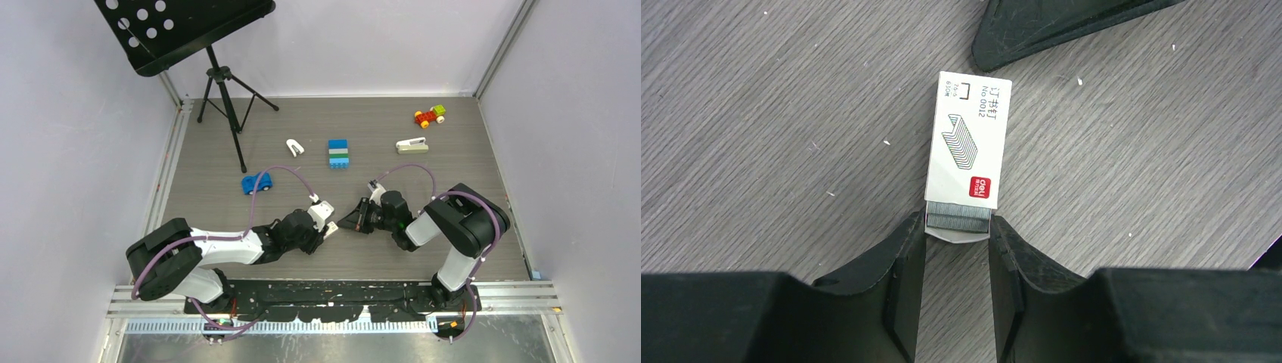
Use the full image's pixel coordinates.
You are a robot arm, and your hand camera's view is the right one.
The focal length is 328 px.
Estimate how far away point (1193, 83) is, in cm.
15.9
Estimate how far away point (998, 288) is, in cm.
11.2
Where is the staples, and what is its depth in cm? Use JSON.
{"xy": [957, 219], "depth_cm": 13.6}
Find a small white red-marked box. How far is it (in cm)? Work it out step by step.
Position in the image: (967, 140)
Opposite edges: (956, 241), (976, 76)
Apparent span = sqrt((976 - 956)**2 + (241 - 76)**2) = 166 px
True span ~ 7.0 cm
Distance from the camera = focal length * true span / apparent span = 328 * 7.0 / 166 = 13.8 cm
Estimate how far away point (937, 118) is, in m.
0.136
